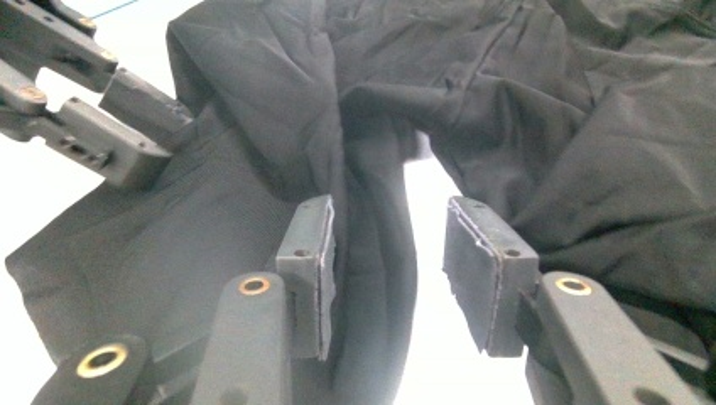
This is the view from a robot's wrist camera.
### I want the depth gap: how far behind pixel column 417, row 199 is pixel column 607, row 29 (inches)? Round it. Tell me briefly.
Depth difference is 2 inches.

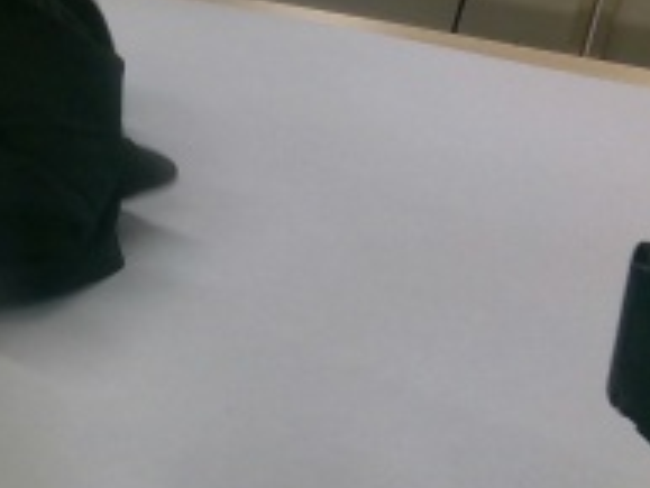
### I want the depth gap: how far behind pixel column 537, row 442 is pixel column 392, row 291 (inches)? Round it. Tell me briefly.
Depth difference is 2 inches.

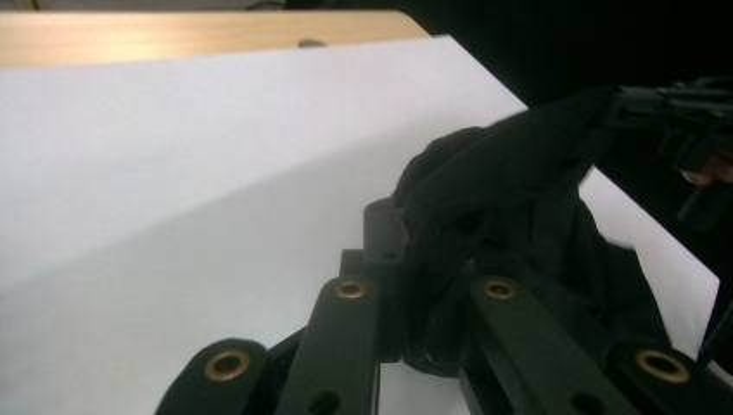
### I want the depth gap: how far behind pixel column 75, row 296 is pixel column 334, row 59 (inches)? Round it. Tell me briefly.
Depth difference is 9 inches.

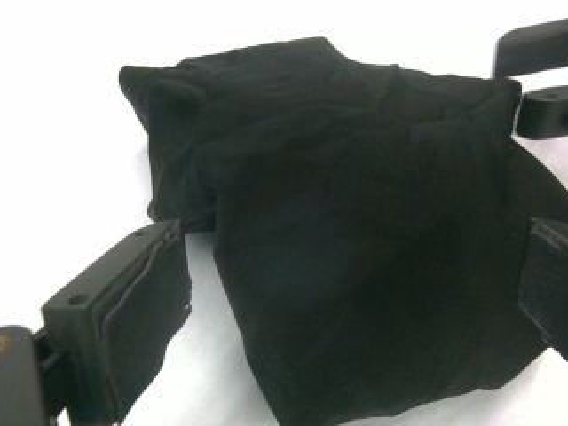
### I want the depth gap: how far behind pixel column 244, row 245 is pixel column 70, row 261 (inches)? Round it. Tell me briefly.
Depth difference is 2 inches.

